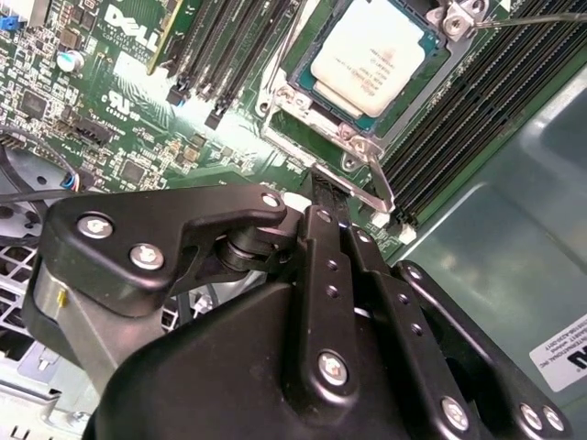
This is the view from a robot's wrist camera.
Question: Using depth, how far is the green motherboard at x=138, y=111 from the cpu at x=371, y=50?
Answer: 12.2 cm

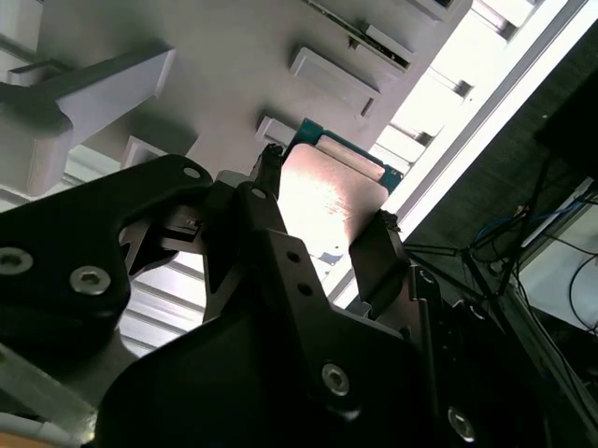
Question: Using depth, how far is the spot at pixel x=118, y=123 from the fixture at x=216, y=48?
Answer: 8.9 cm

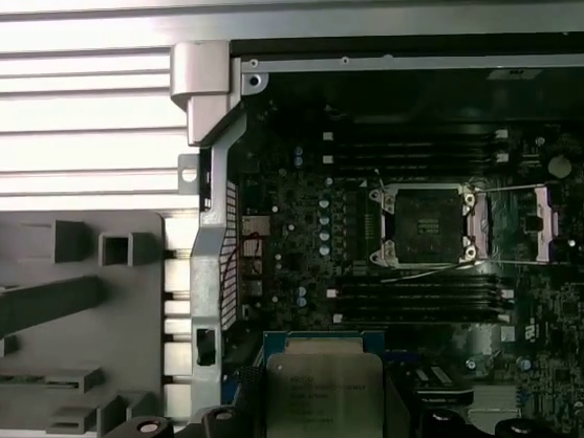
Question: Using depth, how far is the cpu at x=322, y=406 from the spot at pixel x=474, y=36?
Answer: 19.9 cm

